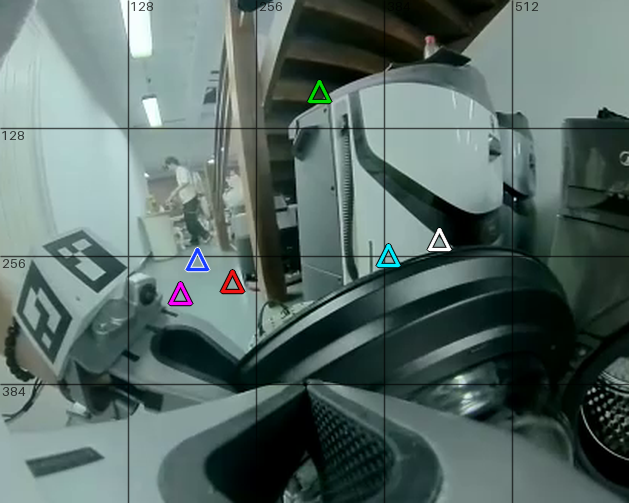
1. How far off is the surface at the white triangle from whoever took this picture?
~0.51 m
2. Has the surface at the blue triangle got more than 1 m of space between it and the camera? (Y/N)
Y
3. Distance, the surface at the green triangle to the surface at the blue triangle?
~2.28 m
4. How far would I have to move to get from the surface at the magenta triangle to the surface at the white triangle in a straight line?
~1.94 m
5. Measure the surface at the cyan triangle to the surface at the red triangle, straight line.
~1.65 m
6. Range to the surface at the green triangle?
~1.31 m
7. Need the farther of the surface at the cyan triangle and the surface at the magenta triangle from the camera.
The surface at the magenta triangle
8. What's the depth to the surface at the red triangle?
~1.95 m
